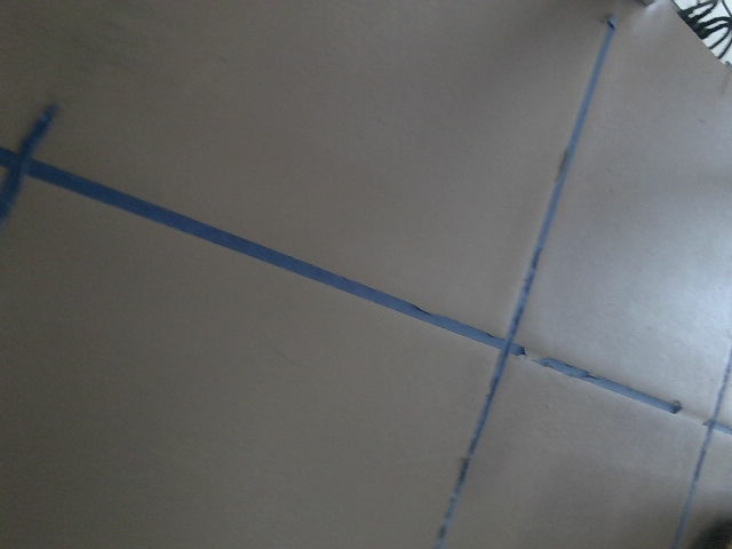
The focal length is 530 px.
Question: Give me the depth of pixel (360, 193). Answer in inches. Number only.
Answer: 15.8

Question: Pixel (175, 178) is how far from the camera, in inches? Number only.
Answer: 13.2

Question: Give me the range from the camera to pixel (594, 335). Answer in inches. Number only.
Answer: 21.6

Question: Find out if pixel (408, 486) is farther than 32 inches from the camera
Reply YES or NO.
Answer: NO

